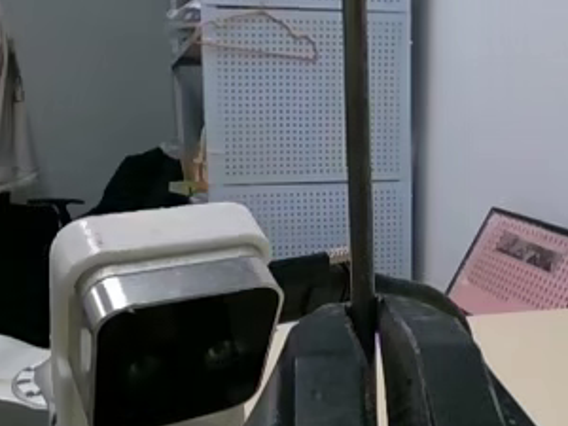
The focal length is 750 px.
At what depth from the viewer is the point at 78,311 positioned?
152mm

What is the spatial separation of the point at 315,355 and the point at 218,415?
106mm

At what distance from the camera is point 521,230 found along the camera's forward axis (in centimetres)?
117.5

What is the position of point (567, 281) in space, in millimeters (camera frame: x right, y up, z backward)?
(395, -95, -1029)

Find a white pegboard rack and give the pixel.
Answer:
(300, 31)

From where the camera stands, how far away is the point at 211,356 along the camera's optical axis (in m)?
0.161

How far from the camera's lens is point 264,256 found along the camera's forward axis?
0.165 metres

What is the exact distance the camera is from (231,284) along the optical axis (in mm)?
153

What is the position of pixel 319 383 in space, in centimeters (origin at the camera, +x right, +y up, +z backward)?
(0.3, -1.7, -7.2)

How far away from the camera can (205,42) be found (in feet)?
4.864

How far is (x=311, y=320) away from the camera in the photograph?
0.272 ft

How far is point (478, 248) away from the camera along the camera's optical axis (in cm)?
126.5
